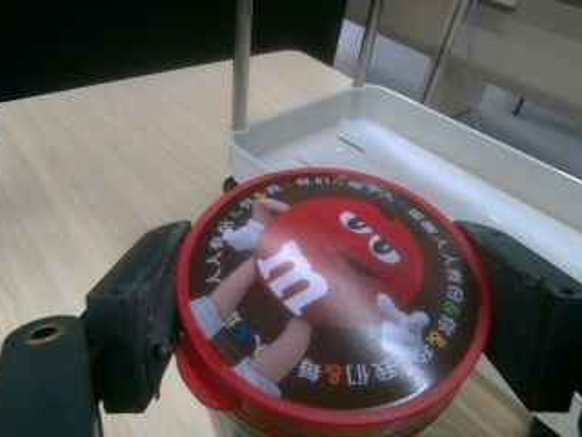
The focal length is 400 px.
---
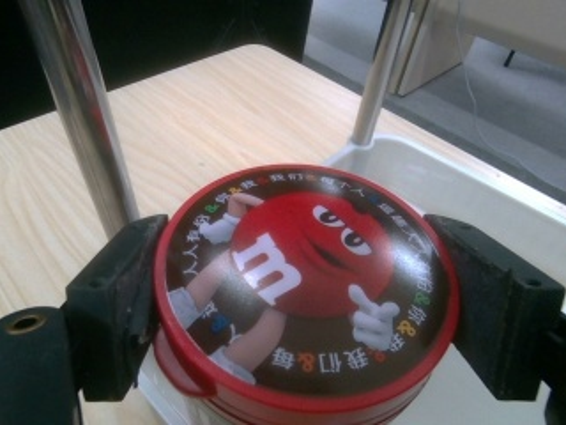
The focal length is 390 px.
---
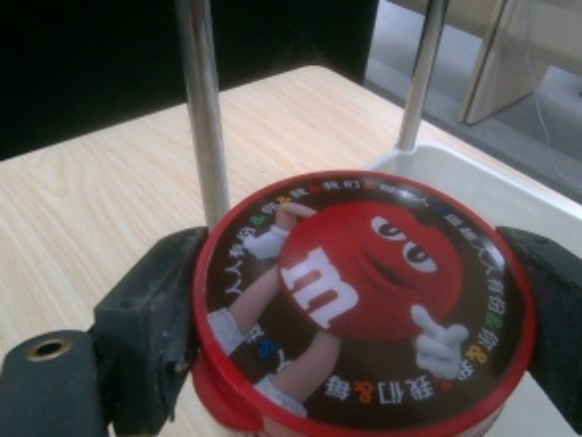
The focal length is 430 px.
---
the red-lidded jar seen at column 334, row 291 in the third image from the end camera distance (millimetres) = 80
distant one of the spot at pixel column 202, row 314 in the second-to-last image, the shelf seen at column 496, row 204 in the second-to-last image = shelf seen at column 496, row 204 in the second-to-last image
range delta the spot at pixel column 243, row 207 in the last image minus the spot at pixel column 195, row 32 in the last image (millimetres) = -54
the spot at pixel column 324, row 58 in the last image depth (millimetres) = 1015
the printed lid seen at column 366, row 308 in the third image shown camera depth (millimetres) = 78
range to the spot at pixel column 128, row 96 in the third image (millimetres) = 743
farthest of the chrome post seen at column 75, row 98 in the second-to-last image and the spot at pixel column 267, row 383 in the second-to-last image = chrome post seen at column 75, row 98 in the second-to-last image
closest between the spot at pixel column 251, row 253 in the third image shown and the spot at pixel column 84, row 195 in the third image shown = spot at pixel column 251, row 253 in the third image shown
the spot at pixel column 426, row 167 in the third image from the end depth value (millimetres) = 388
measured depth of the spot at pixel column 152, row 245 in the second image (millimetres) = 84
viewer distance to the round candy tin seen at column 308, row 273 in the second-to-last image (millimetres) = 81
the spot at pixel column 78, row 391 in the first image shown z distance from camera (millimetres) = 50
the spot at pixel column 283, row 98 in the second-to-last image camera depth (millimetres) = 415
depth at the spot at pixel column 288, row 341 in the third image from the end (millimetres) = 73
